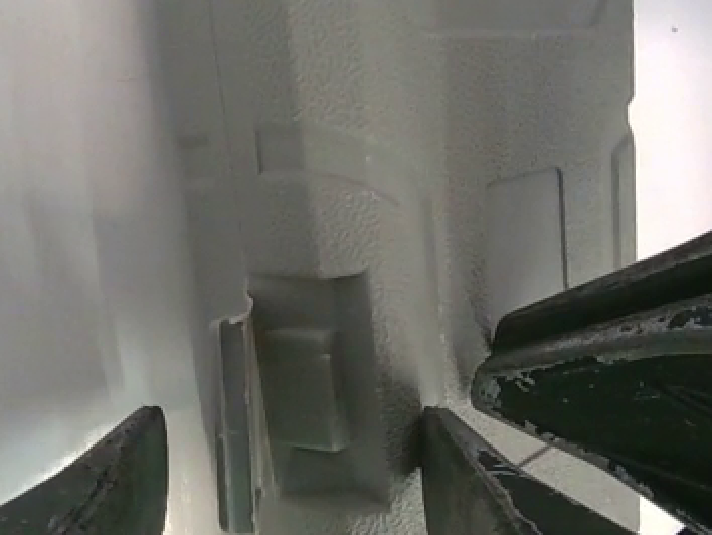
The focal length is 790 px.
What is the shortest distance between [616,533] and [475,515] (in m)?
0.02

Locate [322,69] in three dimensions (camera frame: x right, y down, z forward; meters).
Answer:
(-0.006, -0.032, 0.131)

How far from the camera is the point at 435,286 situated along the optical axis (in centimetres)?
14.9

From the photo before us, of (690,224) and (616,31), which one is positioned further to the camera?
(690,224)

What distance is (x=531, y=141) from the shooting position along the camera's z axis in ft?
0.56

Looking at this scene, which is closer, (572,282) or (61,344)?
(61,344)

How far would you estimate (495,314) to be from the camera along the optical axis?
0.17 m

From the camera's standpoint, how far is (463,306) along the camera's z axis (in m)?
0.16

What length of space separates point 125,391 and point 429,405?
2.37 inches

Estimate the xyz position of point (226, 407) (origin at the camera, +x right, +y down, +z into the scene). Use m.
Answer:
(-0.023, 0.024, 0.134)

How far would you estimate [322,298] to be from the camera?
135mm

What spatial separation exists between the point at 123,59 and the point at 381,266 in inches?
2.52

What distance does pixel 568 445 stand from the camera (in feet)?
0.49

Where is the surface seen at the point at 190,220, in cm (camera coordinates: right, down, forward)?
(-3.3, -0.9, 15.6)

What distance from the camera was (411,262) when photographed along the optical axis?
143 millimetres

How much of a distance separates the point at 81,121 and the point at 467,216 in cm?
7.5

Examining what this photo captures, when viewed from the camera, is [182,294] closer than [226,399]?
No

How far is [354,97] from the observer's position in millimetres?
133

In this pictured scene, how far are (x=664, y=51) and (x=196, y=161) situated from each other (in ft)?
0.82

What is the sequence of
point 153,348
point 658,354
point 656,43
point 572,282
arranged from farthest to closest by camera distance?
point 656,43
point 572,282
point 153,348
point 658,354

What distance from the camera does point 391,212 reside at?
139 millimetres

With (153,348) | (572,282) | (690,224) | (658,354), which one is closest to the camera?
(658,354)

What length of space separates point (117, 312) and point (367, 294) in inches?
2.00
